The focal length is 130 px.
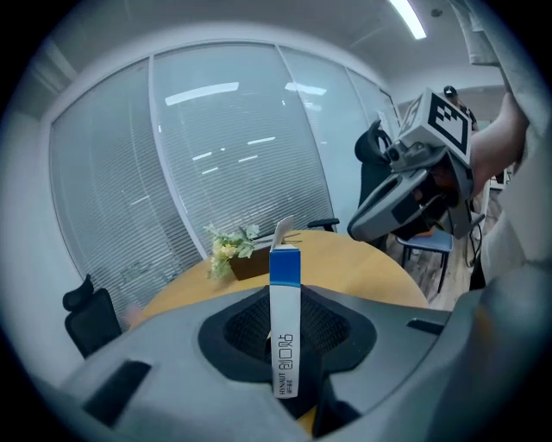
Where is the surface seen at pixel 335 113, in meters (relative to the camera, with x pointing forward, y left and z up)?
(1.019, -0.561, 1.073)

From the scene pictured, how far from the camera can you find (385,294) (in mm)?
211

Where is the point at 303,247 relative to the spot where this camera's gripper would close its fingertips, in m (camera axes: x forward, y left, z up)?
(0.401, -0.087, -0.052)

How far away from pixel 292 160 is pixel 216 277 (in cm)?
87.8

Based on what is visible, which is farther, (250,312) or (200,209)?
(200,209)

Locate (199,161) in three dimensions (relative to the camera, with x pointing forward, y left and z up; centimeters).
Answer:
(66.5, 47.5, 35.8)

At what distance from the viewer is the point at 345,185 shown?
116.5 cm

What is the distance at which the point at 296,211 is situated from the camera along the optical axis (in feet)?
3.202

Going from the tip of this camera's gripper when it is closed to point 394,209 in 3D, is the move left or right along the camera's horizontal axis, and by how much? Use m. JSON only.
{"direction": "right", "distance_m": 0.100}

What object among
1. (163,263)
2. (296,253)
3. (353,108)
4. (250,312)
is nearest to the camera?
(250,312)

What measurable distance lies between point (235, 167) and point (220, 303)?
2.699 ft

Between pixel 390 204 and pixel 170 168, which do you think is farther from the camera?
pixel 170 168

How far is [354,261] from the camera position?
1.122ft

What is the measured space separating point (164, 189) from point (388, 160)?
1.064 m

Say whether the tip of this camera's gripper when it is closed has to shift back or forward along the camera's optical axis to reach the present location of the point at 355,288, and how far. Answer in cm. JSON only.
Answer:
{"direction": "forward", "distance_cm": 14.9}

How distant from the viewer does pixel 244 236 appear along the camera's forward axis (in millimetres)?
424

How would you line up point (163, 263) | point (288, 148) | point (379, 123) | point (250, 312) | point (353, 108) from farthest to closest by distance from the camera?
point (353, 108) → point (288, 148) → point (163, 263) → point (379, 123) → point (250, 312)

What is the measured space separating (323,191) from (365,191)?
0.431m

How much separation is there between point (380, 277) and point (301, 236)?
0.376 m

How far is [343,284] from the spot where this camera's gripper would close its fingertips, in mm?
252

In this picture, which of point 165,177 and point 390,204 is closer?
point 390,204

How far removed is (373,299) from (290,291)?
0.255 m

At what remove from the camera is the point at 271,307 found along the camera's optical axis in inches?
3.65

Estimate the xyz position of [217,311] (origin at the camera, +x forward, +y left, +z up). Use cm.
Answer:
(6.1, 3.5, -5.1)

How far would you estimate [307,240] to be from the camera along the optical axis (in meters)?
0.552

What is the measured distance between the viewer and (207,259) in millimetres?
696

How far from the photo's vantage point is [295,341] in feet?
0.276
